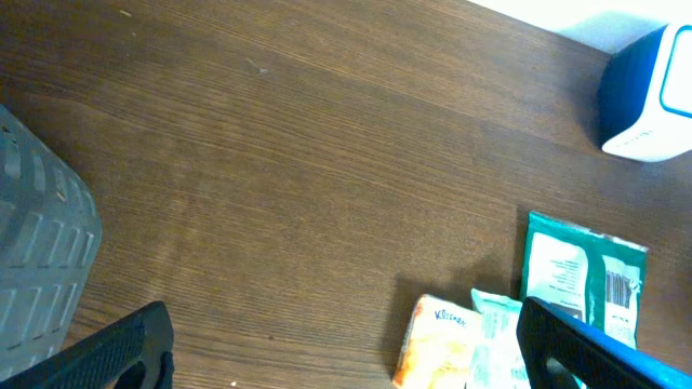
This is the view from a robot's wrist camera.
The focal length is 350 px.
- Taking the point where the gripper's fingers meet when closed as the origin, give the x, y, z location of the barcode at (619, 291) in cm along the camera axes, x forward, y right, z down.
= (24.7, 27.0, 6.1)
